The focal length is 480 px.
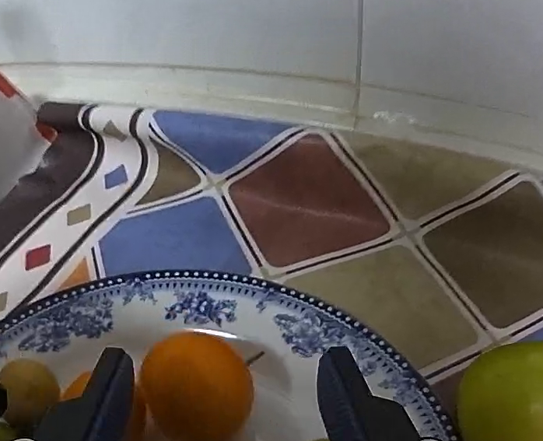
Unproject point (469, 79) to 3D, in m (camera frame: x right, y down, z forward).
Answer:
(0.099, -0.069, 0.217)

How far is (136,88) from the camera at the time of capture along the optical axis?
0.923 feet

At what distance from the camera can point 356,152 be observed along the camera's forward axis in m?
0.232

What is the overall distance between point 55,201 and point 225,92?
12.2 centimetres

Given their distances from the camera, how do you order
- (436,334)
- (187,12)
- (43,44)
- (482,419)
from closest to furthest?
(482,419) < (436,334) < (187,12) < (43,44)

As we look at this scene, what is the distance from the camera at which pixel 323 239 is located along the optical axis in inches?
9.50

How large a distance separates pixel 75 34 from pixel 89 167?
0.089m

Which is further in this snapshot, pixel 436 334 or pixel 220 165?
pixel 220 165

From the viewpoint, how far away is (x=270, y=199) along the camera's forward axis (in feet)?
0.843

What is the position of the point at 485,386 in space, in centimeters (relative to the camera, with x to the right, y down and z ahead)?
(7.0, 5.3, 13.8)

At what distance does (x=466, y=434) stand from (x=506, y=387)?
0.023m

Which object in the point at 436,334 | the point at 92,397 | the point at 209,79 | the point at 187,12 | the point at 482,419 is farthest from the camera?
the point at 209,79

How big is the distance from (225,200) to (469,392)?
0.553ft

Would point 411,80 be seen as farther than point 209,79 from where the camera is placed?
No

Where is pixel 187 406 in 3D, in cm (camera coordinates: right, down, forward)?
(-2.5, 5.8, 14.0)

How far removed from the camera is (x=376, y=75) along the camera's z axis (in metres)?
0.234

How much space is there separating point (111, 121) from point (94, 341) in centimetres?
13.5

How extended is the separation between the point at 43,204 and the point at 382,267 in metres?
0.198

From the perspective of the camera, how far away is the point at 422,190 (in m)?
0.229

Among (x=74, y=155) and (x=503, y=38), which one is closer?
(x=503, y=38)

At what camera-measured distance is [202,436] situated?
0.145 m

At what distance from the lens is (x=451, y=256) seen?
0.744ft

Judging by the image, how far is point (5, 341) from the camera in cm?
18.0
